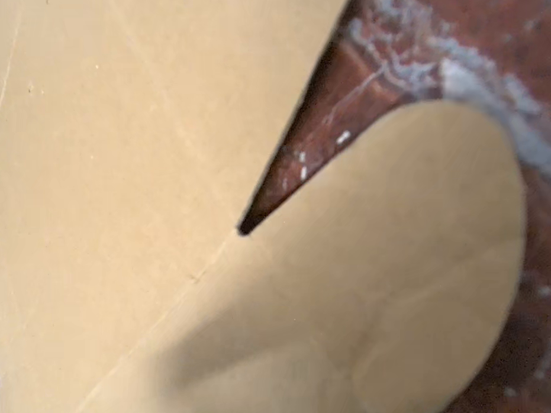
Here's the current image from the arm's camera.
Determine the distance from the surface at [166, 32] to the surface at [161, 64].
0.8 cm
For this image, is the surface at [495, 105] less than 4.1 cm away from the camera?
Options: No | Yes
No
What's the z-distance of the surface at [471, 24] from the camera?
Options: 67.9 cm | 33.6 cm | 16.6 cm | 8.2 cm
8.2 cm
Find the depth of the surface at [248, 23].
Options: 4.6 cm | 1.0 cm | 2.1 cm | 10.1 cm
10.1 cm
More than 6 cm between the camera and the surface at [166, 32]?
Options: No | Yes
Yes
